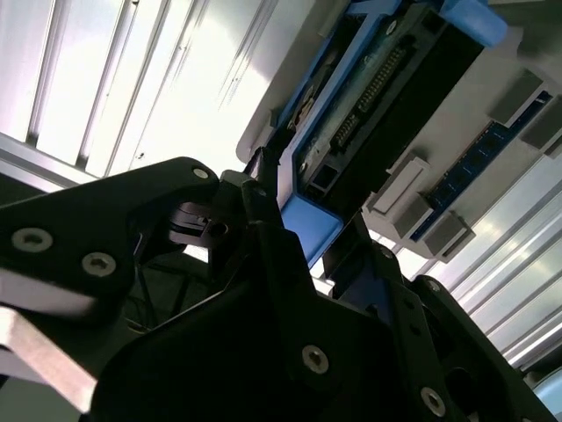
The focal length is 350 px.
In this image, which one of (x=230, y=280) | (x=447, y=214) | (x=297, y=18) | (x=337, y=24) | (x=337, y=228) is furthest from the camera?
(x=447, y=214)

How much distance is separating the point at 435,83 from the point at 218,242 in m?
0.079

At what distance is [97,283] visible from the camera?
61mm

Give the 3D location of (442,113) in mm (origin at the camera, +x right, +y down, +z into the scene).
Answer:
(120, -70, 254)

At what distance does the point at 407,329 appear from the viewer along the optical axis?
0.273 feet

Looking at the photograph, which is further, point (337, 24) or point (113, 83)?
point (113, 83)

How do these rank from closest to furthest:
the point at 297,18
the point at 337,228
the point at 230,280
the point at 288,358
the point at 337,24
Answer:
the point at 288,358, the point at 230,280, the point at 337,228, the point at 337,24, the point at 297,18

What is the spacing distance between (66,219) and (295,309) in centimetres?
5.0

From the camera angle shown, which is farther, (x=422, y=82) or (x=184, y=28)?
(x=184, y=28)

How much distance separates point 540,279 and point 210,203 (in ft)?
1.240

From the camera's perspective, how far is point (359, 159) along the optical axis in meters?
0.112

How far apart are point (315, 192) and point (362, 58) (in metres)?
0.052

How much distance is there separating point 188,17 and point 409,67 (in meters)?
0.189

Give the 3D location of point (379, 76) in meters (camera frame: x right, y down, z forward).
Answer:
(0.031, -0.041, 0.108)

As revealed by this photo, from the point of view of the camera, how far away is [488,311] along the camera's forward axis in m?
0.367

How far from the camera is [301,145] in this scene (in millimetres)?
142

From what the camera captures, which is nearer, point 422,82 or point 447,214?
point 422,82

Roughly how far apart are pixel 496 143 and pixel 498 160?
0.111 feet

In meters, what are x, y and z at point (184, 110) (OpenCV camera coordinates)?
(-0.072, -0.075, 0.265)

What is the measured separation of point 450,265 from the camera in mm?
336

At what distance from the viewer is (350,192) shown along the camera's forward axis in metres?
0.118

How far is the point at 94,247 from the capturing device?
67 mm

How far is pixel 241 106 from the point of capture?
0.263 m
